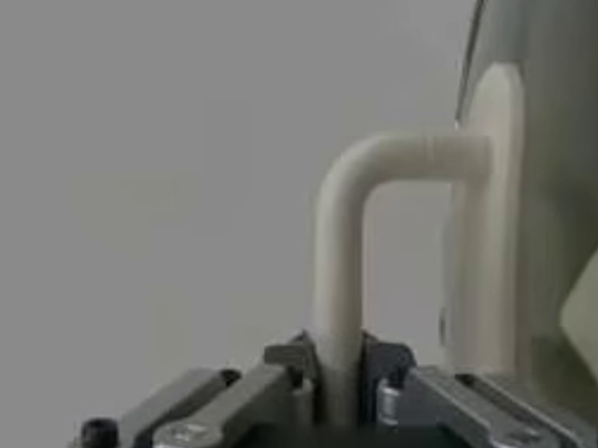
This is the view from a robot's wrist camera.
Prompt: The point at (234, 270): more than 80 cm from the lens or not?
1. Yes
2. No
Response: 2

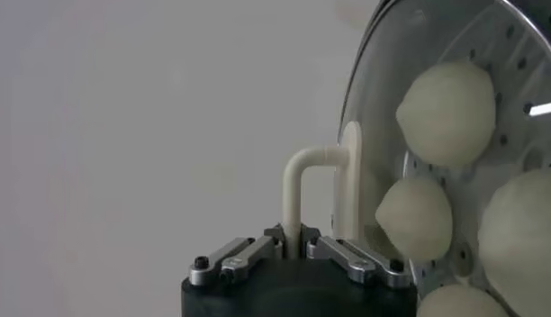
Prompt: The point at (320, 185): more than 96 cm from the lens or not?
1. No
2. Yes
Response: 1

